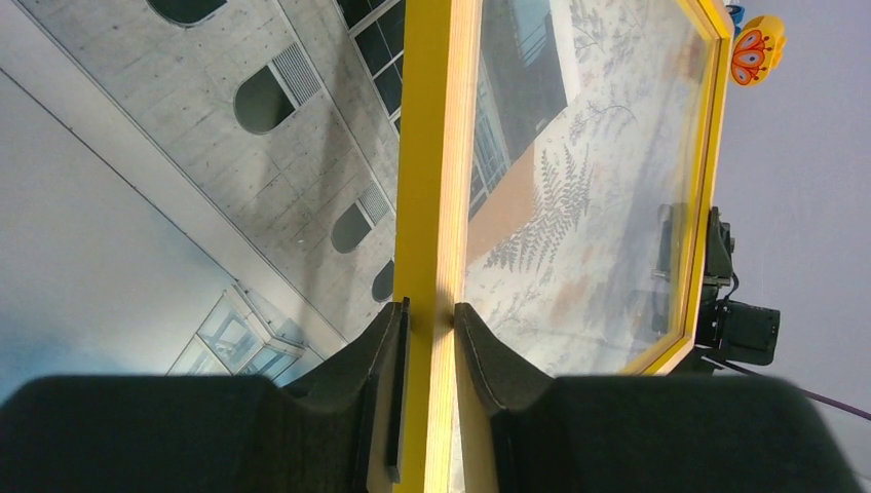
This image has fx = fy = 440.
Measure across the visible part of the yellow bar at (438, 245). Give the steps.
Real size: about 2.3 cm
Endpoints: (396, 243), (464, 247)
Size in pixels = sqrt((464 - 396)^2 + (247 - 243)^2) = 68 px
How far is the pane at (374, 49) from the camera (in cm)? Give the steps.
Real size: about 1.4 cm
Endpoints: (365, 29), (382, 67)
Size in pixels = sqrt((382 - 365)^2 + (67 - 29)^2) = 42 px
Depth = focal length * real size / size in pixels = 440 * 1.4 / 42 = 14.7 cm
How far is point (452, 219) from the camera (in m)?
0.140
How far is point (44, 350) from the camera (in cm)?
11.2
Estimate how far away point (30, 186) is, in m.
0.100
